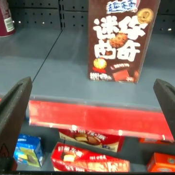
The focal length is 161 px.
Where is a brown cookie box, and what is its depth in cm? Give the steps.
Pixel: (120, 39)
Endpoints: (88, 40), (149, 41)
Span in the image = sqrt((149 - 88)^2 + (41 - 40)^2) = 61 px
Actual span: about 8.5 cm
Depth = focal length * actual span / span in the image = 161 * 8.5 / 61 = 22.4 cm
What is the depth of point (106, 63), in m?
0.257
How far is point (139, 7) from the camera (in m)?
0.196
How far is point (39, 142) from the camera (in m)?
0.521
